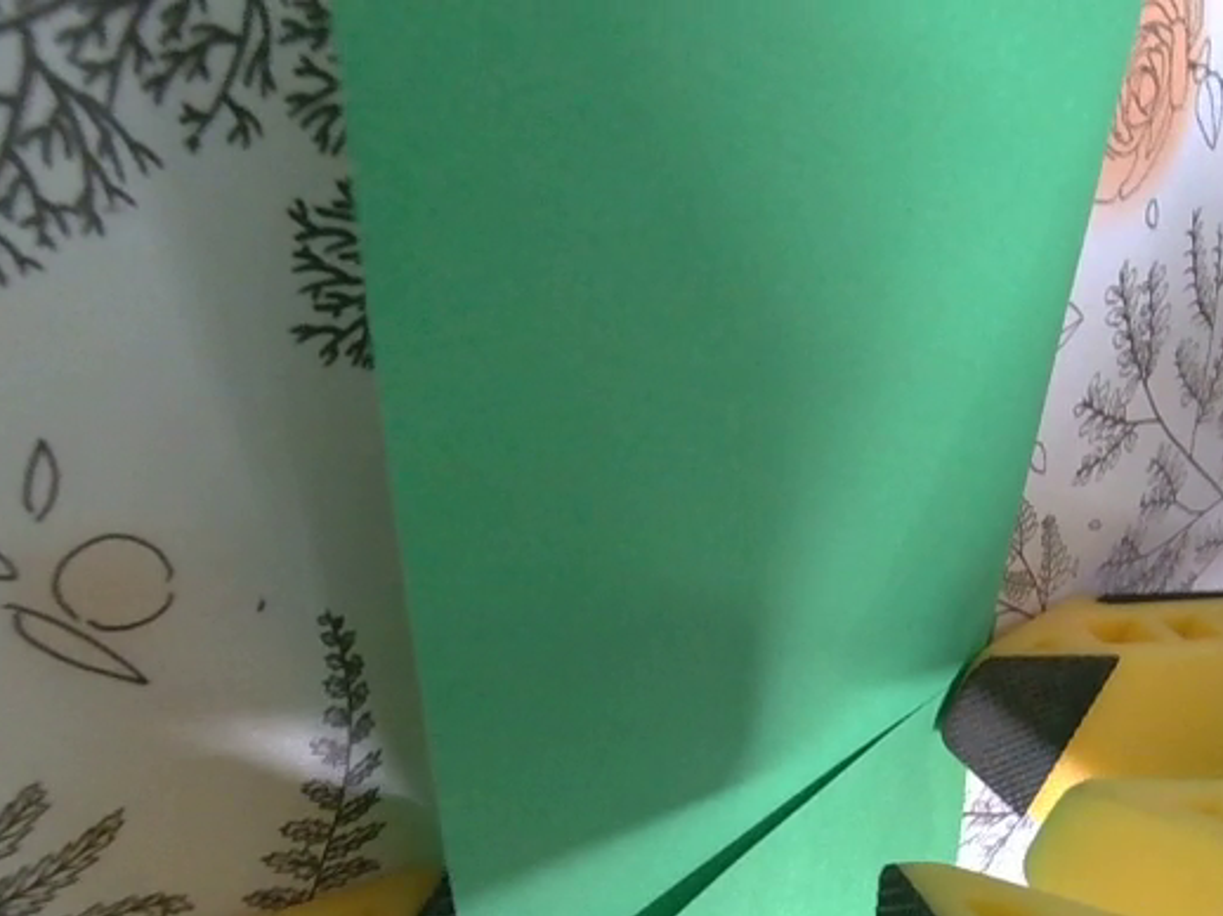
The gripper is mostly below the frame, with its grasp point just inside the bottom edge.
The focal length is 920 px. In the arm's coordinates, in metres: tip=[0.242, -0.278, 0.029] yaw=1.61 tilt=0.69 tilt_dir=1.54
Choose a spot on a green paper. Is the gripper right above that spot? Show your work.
Green paper: pixel (721, 265)
Where the gripper would land: (624, 857)
Offset right in the image ≈ 0.013 m
Offset up in the image ≈ 0.060 m
Image right, in the arm's axes = (cos(yaw), sin(yaw)) = (cos(1.61), sin(1.61)) = (-0.039, 0.999)
Image up, in the arm's axes = (-sin(yaw), cos(yaw)) = (-0.999, -0.039)
Move = offset right × image right + offset up × image up = 0.013 × (-0.039, 0.999) + 0.060 × (-0.999, -0.039) = (-0.060, 0.011) m
Target = tip + move = (0.242, -0.278) + (-0.060, 0.011) = (0.182, -0.267) m
Distance to move = √((-0.060)² + 0.011²) = 0.061 m
Lined up (within 0.02 m)? 0.061 ≥ 0.02, so no
